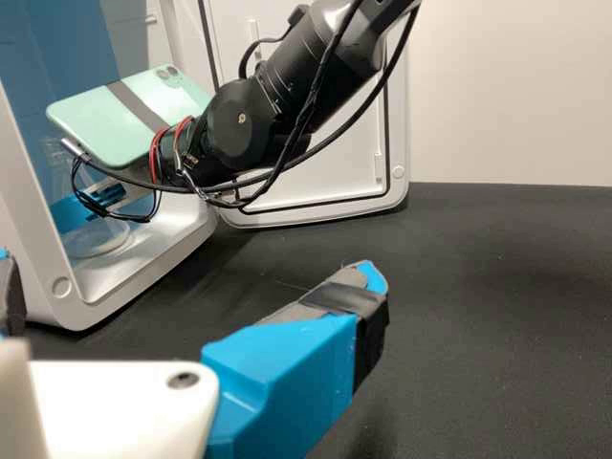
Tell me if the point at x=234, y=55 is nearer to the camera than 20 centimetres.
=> no
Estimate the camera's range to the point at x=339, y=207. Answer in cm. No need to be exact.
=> 59
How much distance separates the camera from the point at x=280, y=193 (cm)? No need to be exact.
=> 59
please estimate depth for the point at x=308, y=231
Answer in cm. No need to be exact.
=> 58
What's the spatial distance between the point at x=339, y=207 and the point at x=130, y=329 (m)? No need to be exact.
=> 0.31
